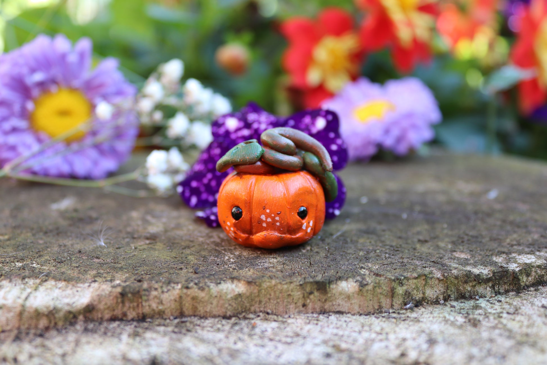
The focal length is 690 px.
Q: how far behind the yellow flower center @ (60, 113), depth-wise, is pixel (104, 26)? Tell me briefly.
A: Approximately 0.094 m.
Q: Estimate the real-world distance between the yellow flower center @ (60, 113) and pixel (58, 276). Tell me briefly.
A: Close to 0.081 m.
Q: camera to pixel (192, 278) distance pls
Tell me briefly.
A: Approximately 0.140 m.
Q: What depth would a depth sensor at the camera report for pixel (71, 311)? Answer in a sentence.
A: It's 0.135 m away.
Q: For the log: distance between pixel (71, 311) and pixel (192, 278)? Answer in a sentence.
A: The distance is about 0.024 m.
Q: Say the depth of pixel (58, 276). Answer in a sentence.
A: Its depth is about 0.140 m.
